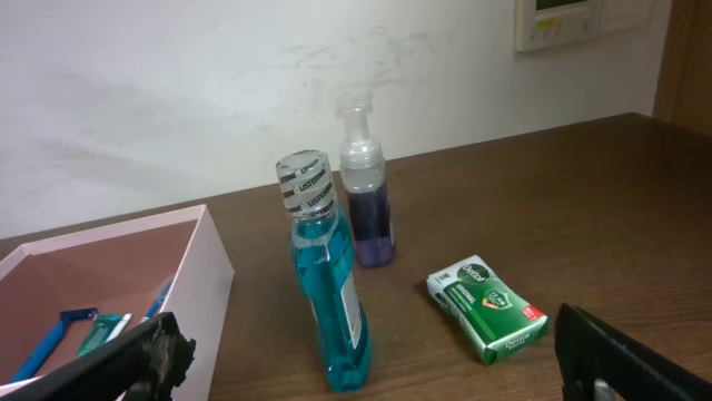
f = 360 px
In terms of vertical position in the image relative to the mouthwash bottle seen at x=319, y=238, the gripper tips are further down.
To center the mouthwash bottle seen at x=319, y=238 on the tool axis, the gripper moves 2.0 centimetres left and 3.8 centimetres down.
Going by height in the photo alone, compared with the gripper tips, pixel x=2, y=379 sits lower.
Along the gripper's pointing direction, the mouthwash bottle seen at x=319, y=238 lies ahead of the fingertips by 11.2 centimetres.
